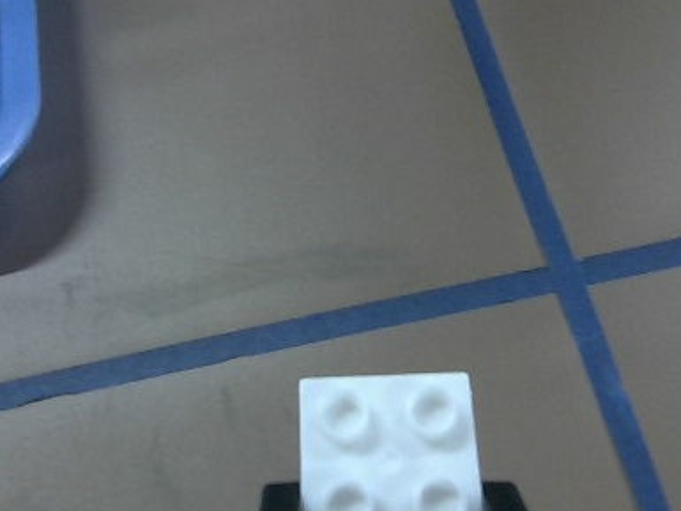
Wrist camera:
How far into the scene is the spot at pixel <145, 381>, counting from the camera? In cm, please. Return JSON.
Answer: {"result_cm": 27.2}
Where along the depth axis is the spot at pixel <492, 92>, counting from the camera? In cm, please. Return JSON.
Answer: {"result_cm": 30.8}
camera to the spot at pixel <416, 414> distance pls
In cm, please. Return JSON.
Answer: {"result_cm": 14.8}
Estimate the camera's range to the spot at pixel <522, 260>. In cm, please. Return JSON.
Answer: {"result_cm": 27.8}
